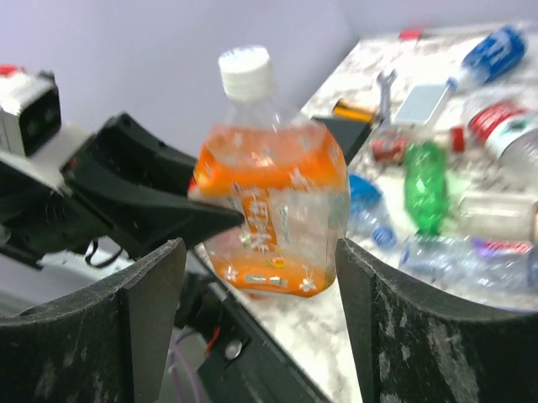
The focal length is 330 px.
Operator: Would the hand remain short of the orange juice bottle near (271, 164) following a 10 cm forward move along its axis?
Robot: No
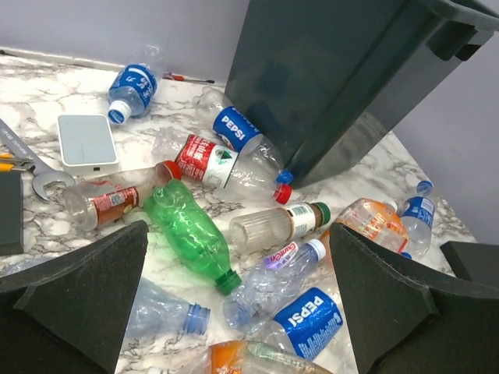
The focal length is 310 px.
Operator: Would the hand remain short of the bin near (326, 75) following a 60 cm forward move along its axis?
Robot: No
